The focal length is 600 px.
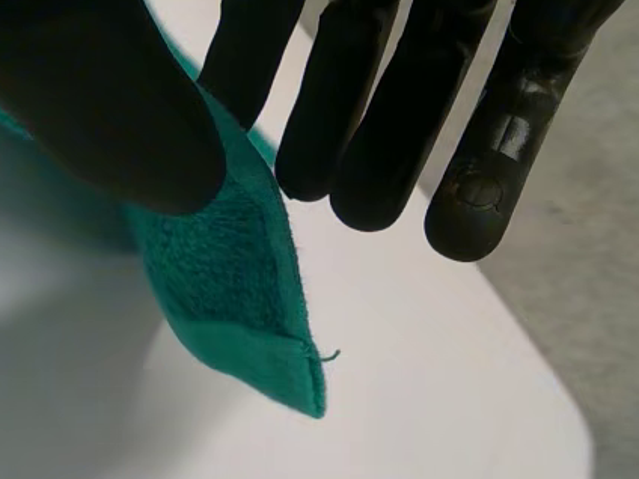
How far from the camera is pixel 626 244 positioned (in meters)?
0.646

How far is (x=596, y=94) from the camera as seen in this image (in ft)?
2.026

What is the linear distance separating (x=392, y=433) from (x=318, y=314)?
0.328 ft

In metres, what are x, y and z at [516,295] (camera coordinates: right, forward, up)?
(0.230, 0.711, -0.066)

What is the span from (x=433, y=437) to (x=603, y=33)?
0.425 m

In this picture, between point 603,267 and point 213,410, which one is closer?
point 213,410

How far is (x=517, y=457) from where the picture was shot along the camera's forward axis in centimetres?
55.1

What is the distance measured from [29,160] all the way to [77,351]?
0.100 m

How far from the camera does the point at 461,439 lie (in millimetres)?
494

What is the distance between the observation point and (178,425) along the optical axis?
291mm

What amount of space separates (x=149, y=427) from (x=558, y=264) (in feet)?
1.757

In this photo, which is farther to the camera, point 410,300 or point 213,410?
point 410,300

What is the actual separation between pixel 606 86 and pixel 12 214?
56.8 cm

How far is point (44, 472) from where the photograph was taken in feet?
0.759

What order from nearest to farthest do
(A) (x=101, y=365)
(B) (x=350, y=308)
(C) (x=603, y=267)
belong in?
(A) (x=101, y=365) → (B) (x=350, y=308) → (C) (x=603, y=267)

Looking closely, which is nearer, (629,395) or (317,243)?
(317,243)

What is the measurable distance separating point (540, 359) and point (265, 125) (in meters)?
0.427

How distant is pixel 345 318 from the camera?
0.456 m

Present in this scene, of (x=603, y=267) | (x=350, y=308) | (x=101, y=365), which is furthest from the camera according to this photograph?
(x=603, y=267)

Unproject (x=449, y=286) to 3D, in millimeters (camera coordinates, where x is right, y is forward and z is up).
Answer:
(135, 628, -49)

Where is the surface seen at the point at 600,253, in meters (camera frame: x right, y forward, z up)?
(0.303, 0.658, -0.016)

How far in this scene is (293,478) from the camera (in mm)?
334

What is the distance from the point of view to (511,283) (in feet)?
2.328
